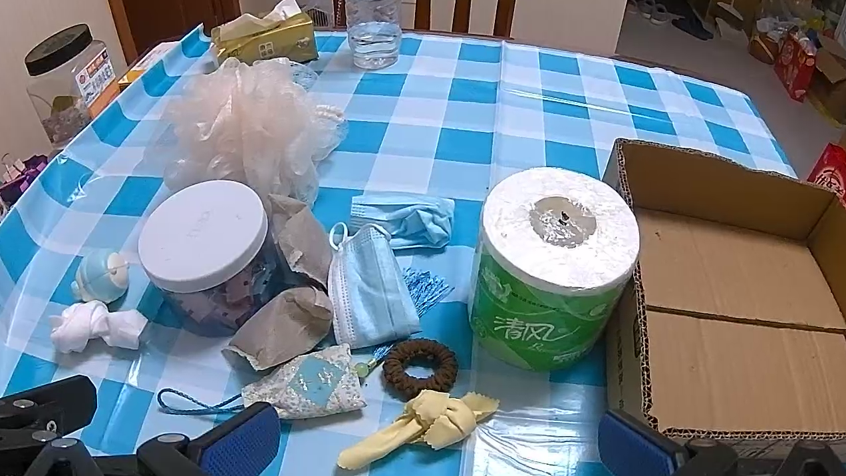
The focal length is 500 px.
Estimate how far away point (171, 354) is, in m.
0.328
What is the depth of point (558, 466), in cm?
29.2
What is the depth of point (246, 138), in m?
0.339
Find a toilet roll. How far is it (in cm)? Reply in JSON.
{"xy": [559, 237], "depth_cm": 27.5}
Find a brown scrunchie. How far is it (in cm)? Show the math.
Location: (418, 348)
Edge pixels: (383, 374), (456, 360)
Apparent span = √((456 − 383)² + (374 − 360)²) = 74 px
True span ≈ 4.9 cm
Distance from the camera = focal length × true span / apparent span = 500 × 4.9 / 74 = 33.1 cm
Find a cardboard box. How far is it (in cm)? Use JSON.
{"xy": [751, 333], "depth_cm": 34.0}
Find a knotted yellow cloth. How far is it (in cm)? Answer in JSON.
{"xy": [437, 420], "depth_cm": 28.3}
